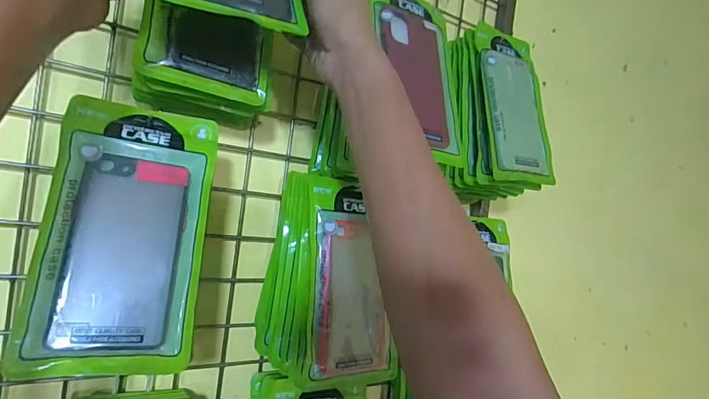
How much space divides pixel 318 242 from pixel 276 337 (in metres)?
0.123

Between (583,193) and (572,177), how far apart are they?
5.0cm

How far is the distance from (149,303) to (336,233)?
0.178m

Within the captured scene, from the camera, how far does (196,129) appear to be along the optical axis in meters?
0.356

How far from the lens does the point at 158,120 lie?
1.126ft

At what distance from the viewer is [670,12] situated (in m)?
0.980

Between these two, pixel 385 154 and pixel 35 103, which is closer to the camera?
pixel 385 154

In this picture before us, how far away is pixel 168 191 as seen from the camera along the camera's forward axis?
322 millimetres

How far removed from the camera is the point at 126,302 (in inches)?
11.30

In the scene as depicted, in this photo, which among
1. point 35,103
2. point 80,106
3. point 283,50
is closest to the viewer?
point 80,106

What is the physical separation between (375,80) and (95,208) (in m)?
0.229

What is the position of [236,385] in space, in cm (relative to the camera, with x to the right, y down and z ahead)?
(-14.5, 22.9, 48.8)

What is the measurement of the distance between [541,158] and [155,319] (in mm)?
469

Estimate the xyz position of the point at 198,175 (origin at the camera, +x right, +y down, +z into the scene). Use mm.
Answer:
(-134, -21, 340)

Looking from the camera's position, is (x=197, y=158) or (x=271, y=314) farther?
(x=271, y=314)

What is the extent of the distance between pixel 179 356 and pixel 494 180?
1.241 ft

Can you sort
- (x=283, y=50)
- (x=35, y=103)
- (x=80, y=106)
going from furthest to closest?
(x=283, y=50), (x=35, y=103), (x=80, y=106)

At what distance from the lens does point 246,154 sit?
0.471 m

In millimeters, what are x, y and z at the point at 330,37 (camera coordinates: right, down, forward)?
(-19, -126, 308)

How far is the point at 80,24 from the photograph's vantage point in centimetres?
23.9

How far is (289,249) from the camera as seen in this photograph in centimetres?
43.2

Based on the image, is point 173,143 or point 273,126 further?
point 273,126

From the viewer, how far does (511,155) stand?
484 millimetres
